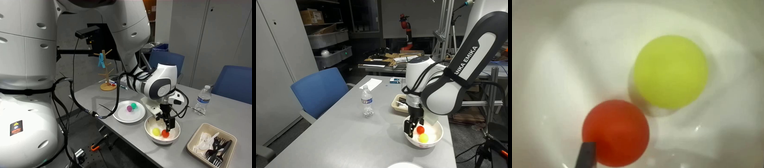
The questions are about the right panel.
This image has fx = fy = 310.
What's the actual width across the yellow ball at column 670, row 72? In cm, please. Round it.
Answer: 4 cm
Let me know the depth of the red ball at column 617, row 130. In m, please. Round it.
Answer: 0.16 m
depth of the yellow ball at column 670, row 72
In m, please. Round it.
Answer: 0.17 m
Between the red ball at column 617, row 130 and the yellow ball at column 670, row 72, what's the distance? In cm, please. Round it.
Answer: 4 cm
